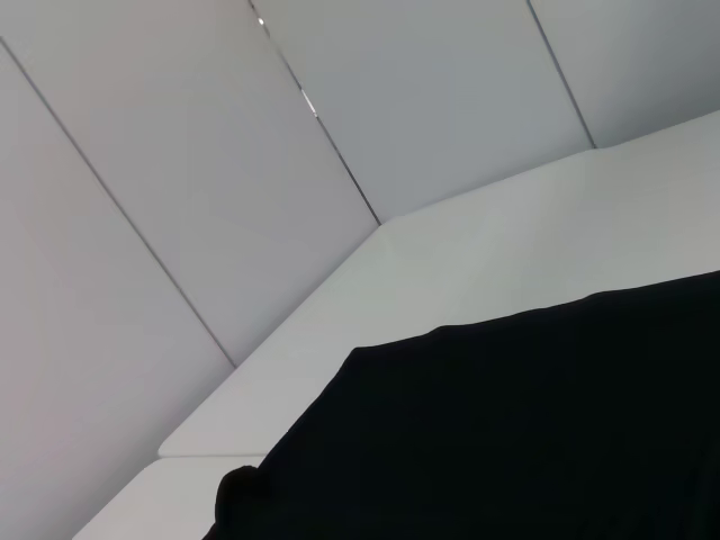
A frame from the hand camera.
does the camera sit more than 42 inches from pixel <277, 433>
Yes or no?
No.
Please tell me whether pixel <377, 59> or the shirt at <506, 428> is farther from the camera.
Pixel <377, 59>.
Where along the depth axis is pixel <316, 108>, counting from the camera (inches)? Roughly is fine.
44 inches.
Compare the depth of pixel <650, 415> and pixel <186, 459>; which is closer to the camera?
Pixel <650, 415>.
Pixel <271, 478> further away than pixel <645, 455>? Yes or no?
Yes.
Quick check: how far is the shirt at <506, 428> from pixel <377, 59> (inches)? Roughly is fine.
27 inches.
How far would I have to move to get from pixel <316, 108> to pixel <277, 433> in a straight line (inches)? Roughly is fine.
24 inches.
Distance from pixel <271, 478> to pixel <650, 415> (inches)? Roughly is fine.
13 inches.
